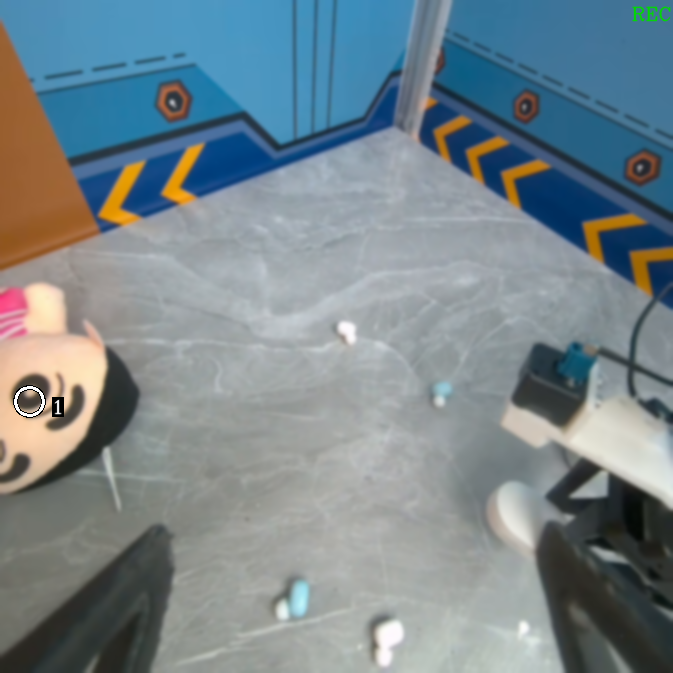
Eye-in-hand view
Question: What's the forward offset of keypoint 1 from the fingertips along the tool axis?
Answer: Approx. 147 mm.

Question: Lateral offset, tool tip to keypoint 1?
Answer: 217 mm left, more or less.

